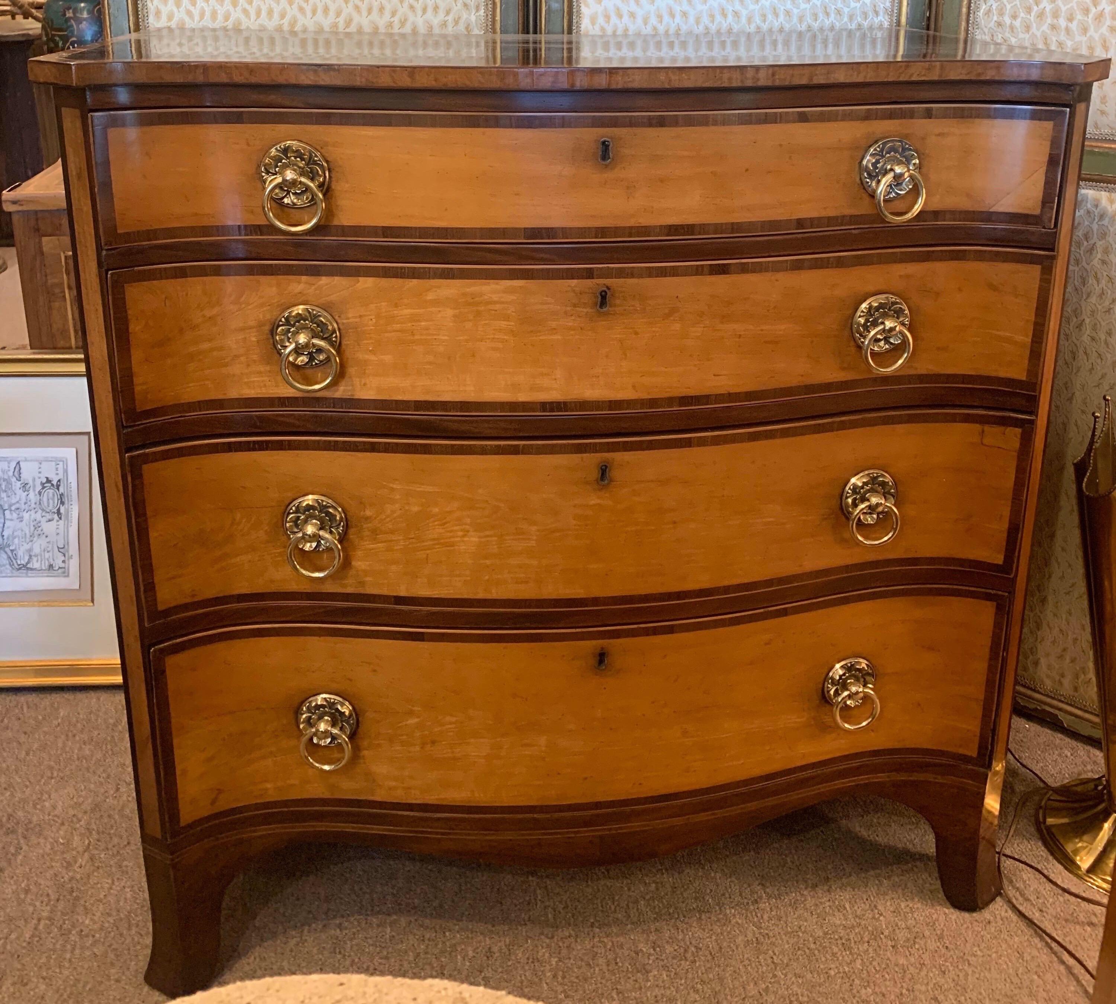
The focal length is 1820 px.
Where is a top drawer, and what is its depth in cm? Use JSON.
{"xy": [566, 172], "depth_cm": 184.3}
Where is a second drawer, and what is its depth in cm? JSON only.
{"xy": [573, 329], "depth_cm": 189.6}
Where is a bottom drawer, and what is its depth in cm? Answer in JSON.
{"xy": [568, 704], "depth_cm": 203.9}
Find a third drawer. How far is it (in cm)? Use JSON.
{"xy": [571, 511], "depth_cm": 196.4}
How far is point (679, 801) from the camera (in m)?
2.108
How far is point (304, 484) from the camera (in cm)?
194.6
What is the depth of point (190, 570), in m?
1.965
